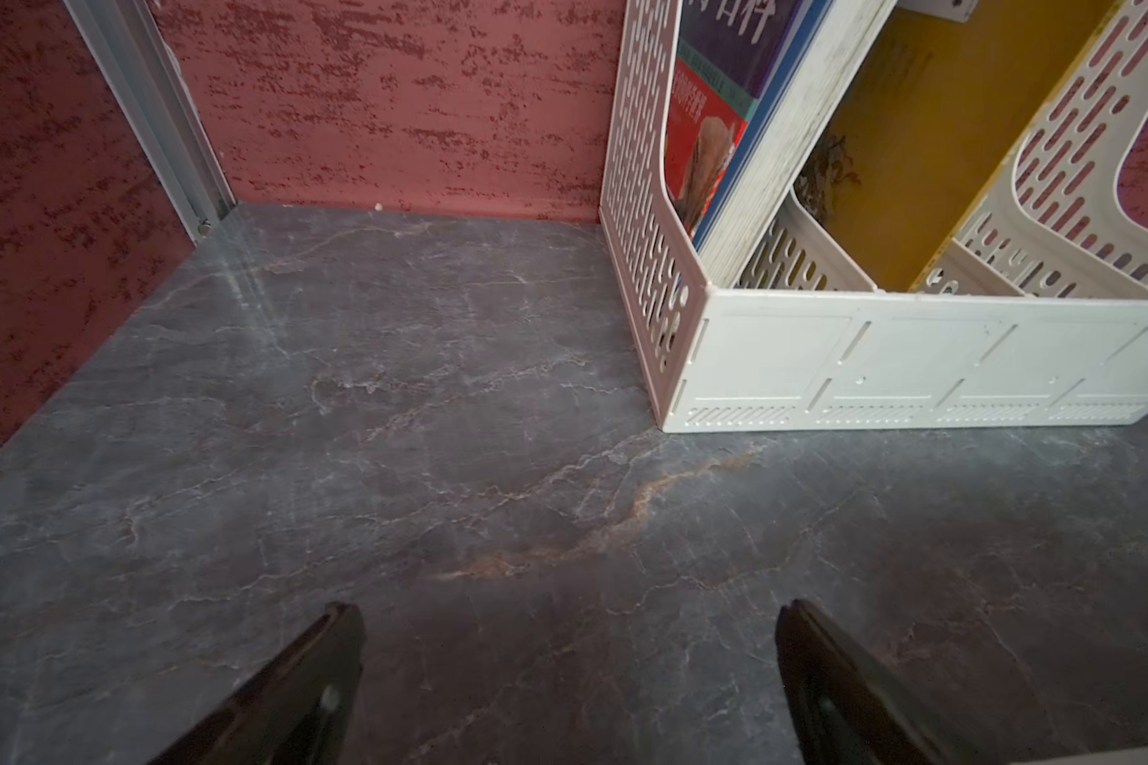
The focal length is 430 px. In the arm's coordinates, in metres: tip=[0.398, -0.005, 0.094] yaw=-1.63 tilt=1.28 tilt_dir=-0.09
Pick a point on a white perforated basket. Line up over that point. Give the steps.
White perforated basket: pixel (785, 357)
Spot straight below the gripper: (547, 711)
Offset right in the picture ≈ 0.108 m
Offset up in the picture ≈ 0.124 m
Picture right, in the arm's axes = (cos(yaw), sin(yaw)) = (cos(-1.63), sin(-1.63)) = (-0.059, -0.998)
Picture up, in the arm's axes = (-sin(yaw), cos(yaw)) = (0.998, -0.059)
Move = offset right × picture right + offset up × picture up = 0.108 × (-0.059, -0.998) + 0.124 × (0.998, -0.059) = (0.117, -0.115) m
Target = tip + move = (0.398, -0.005) + (0.117, -0.115) = (0.515, -0.120) m
Distance to move = √(0.117² + (-0.115)²) = 0.164 m
Lined up before the move (within 0.02 m)? 0.164 ≥ 0.02, so no
